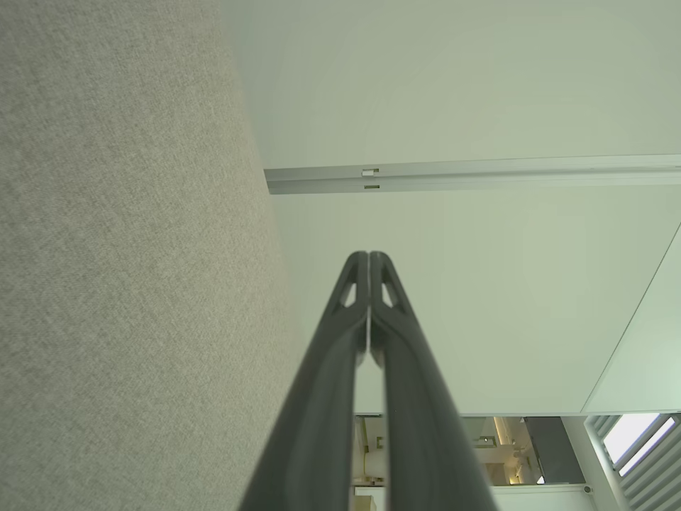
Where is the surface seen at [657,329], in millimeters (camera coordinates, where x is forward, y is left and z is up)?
(954, -942, -223)

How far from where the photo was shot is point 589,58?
0.561m

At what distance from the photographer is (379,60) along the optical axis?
607 millimetres

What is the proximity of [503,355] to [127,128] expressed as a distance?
3.823 ft

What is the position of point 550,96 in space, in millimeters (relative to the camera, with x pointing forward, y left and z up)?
(608, -395, 298)

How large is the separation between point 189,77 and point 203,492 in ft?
1.050

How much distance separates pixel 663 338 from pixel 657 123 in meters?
0.719

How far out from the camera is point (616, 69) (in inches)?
22.29

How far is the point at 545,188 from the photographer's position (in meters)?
0.722

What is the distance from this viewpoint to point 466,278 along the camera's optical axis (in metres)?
0.908

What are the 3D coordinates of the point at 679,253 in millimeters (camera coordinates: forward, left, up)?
(792, -849, 5)

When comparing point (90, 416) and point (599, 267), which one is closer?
point (90, 416)

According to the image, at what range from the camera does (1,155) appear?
0.435 feet

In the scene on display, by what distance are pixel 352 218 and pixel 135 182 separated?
64.9 centimetres

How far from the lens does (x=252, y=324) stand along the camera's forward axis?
1.203 ft

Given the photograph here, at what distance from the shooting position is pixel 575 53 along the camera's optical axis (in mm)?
560

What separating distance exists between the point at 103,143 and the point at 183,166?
0.223 ft

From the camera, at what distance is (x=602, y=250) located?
2.650 feet

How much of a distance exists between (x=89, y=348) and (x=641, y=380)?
1.494 m

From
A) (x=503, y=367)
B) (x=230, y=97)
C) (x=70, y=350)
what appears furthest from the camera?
(x=503, y=367)

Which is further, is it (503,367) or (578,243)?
(503,367)

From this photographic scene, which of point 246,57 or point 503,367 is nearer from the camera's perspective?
point 246,57

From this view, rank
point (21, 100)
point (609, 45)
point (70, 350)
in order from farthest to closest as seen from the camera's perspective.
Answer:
point (609, 45) > point (70, 350) > point (21, 100)
